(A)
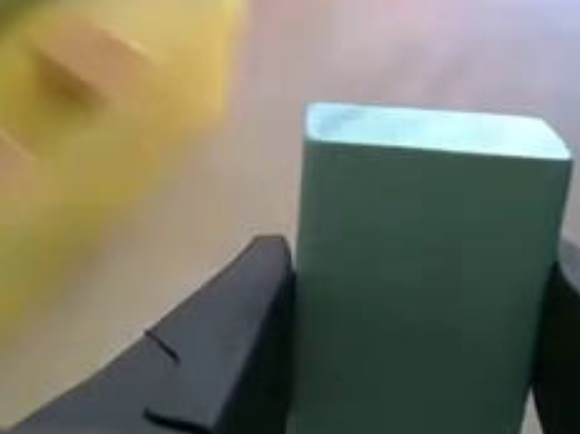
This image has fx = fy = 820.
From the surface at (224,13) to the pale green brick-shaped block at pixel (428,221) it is nine inches.
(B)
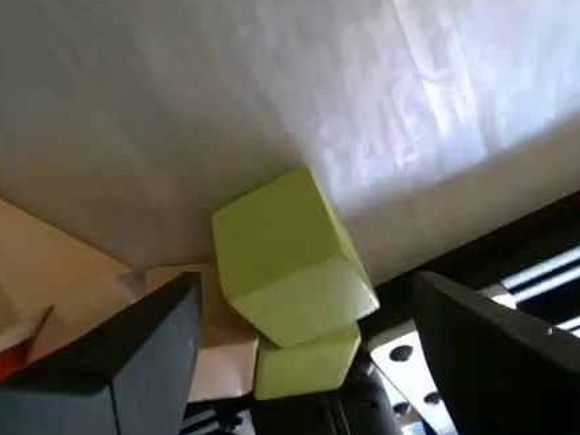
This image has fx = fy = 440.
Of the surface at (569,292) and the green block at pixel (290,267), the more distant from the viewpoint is the surface at (569,292).
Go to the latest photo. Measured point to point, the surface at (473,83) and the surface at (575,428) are three inches apart.
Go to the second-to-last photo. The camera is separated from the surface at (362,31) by fifteen inches.
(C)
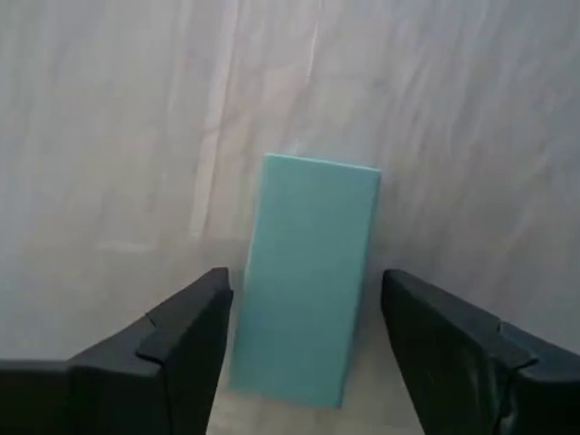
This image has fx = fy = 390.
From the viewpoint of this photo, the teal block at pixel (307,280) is four inches away.
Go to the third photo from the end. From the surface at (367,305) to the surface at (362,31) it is twelve inches.
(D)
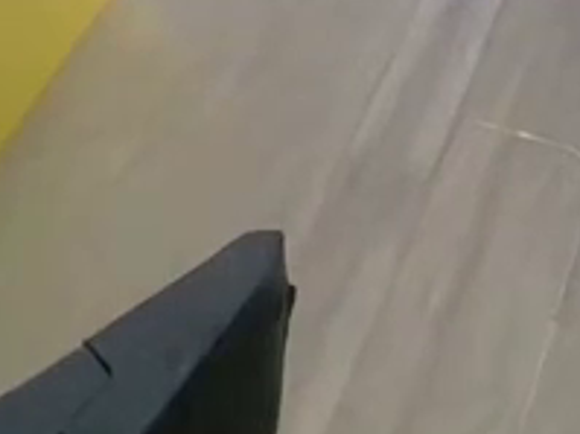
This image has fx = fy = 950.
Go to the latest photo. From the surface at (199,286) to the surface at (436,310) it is eight inches.
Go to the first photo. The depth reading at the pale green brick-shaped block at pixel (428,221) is four inches.
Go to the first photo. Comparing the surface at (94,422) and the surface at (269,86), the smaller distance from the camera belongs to the surface at (94,422).
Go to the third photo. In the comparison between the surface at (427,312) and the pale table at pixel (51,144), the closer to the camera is the surface at (427,312).
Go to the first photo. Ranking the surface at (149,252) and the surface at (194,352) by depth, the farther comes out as the surface at (149,252).
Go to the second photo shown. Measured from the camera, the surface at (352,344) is five inches away.
